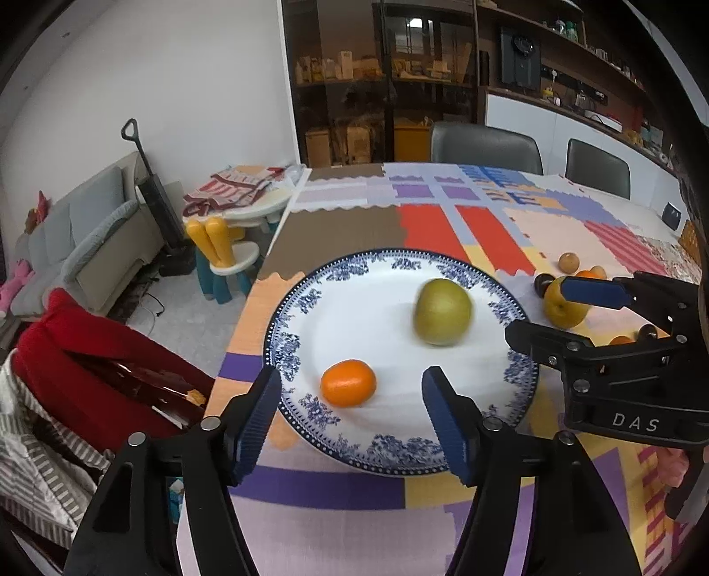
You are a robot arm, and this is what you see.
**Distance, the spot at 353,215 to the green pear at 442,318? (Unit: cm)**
around 24.5 centimeters

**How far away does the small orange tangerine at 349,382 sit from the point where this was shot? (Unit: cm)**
around 15.5 centimeters

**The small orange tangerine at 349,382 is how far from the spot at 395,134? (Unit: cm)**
around 118.9 centimeters

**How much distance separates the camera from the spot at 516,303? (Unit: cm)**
around 21.1 centimeters

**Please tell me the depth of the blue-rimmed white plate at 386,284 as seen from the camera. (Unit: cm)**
around 25.3 centimeters

